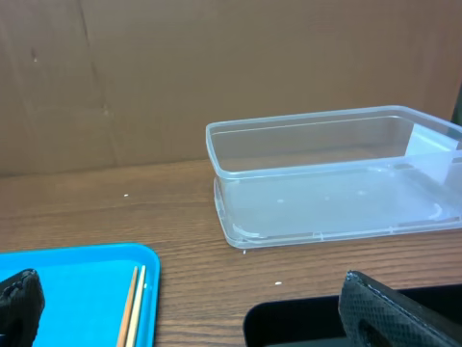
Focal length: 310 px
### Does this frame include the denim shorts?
No

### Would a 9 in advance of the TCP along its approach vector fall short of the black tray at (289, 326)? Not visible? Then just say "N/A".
No

